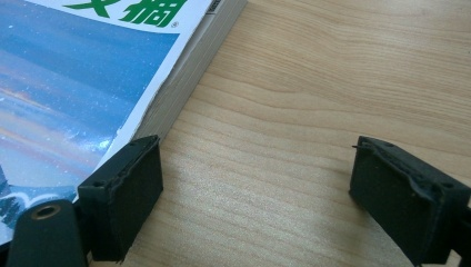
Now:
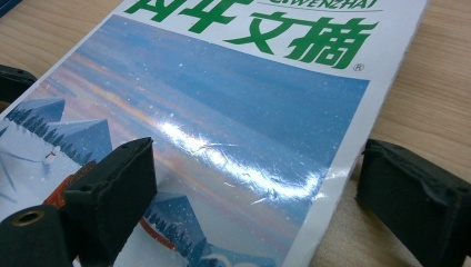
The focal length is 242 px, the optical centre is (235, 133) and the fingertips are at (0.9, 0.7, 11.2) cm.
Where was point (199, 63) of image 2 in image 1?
[32, 25]
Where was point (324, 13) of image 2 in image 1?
out of view
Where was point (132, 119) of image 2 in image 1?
out of view
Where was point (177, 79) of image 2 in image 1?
[3, 39]
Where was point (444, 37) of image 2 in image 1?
[264, 13]
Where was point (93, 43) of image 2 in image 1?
out of view
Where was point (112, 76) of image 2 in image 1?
out of view
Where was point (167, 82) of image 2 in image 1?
out of view
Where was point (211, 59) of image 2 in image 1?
[46, 22]
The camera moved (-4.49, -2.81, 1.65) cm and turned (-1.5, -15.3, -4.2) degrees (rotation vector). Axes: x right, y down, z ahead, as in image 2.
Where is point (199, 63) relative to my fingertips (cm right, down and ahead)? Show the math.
Same point in image 1: (32, 25)
Lens distortion: small
With the camera's turn undone = (32, 25) rotated by (1.5, 15.3, 4.2) degrees = (129, 24)
Disparity in x = 129 - 199 = -70 px
Pixels from centre = 129 - 235 = -106 px
Depth = (focal length × move right - pixels from centre × move ahead) / disparity = (242 × (-4.49) - (-106) × 1.65) / (-70) = (-1086.58 - (-174.9)) / (-70) = -911.68 / (-70) = 13.0 cm
Right of the camera = (x - centre x) × depth / focal length = (199 - 235) × 13.0 / 242 = -1.9 cm
Down from the camera = (y - centre y) × depth / focal length = (63 - 133) × 13.0 / 242 = -3.8 cm
From the fingertips = (right, down, depth) - fingertips = (-1.9, -3.8, 13.0) - (0.9, 0.7, 11.2) = (-2.8, -4.5, 1.8) cm
Would closing now pinch that exact spot? no
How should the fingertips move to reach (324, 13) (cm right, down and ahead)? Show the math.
Same point in image 1: out of view, so can't triangulate
Estimated depth ≈ 12.2 cm
Right of the camera = (x - centre x) × depth / focal length = (324 - 235) × 12.2 / 242 = 4.5 cm
Down from the camera = (y - centre y) × depth / focal length = (13 - 133) × 12.2 / 242 = -6.0 cm
From the fingertips = (right, down, depth) - fingertips = (4.5, -6.0, 12.2) - (0.9, 0.7, 11.2) = (3.6, -6.7, 1.0) cm
Would closing now pinch that exact spot? no
